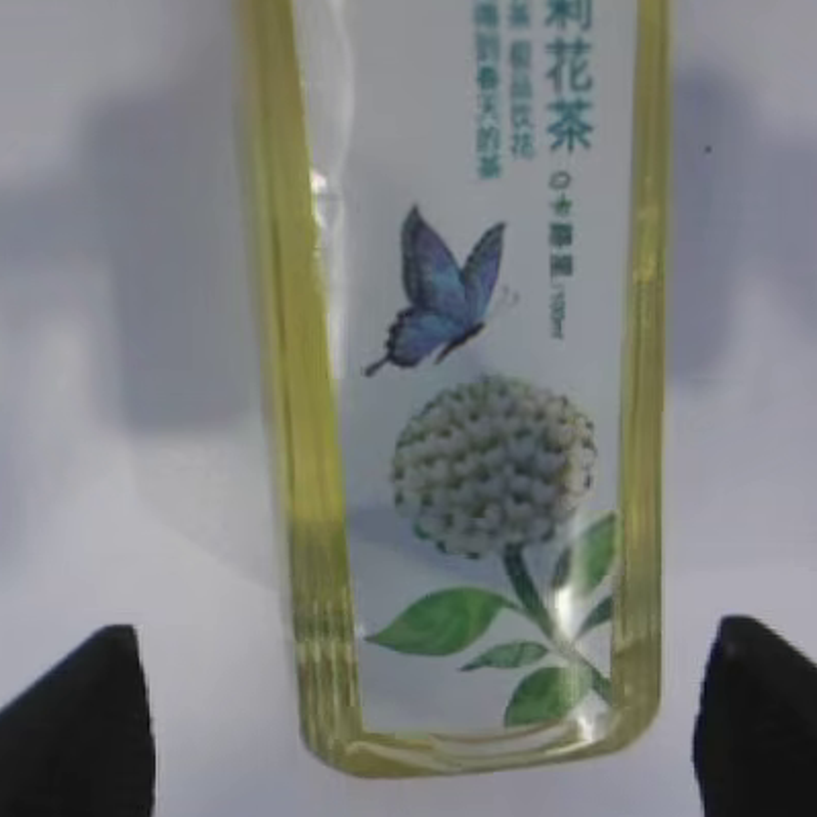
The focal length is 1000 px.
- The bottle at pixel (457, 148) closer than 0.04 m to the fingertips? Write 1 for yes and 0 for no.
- 0
